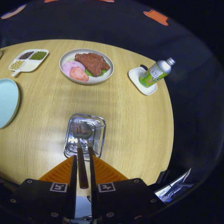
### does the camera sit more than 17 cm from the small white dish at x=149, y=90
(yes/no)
Yes

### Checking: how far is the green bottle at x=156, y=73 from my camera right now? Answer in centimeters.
30.9 cm

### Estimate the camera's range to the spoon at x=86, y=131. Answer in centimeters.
26.8 cm

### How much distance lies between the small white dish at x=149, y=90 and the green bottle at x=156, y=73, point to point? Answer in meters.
0.106 m

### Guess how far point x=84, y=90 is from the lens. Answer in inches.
12.2 in

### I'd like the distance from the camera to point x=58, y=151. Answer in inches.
9.4 in

